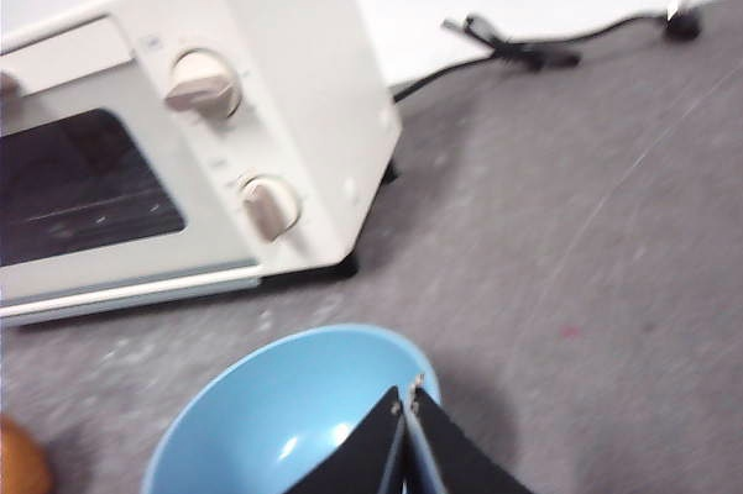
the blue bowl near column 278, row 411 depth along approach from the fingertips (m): 0.121
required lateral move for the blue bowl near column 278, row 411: left
